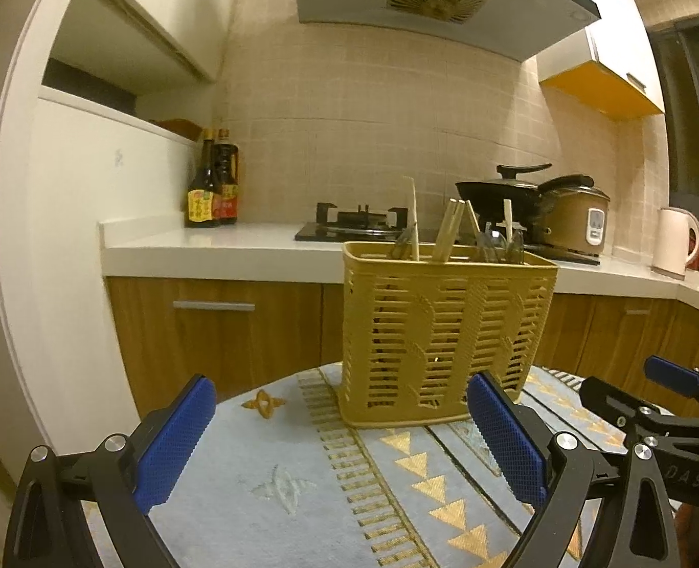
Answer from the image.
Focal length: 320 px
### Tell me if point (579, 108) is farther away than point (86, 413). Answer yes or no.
Yes.

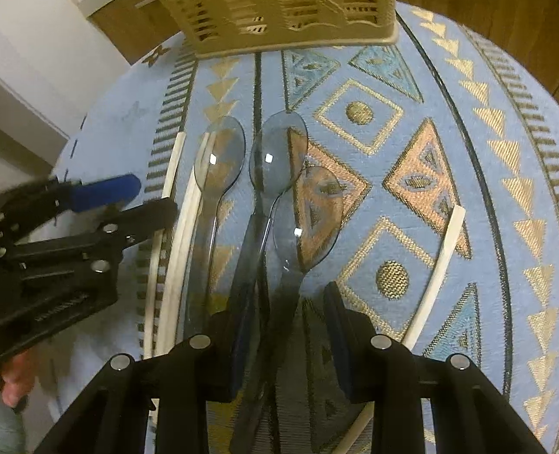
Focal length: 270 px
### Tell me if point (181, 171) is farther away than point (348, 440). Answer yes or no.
Yes.

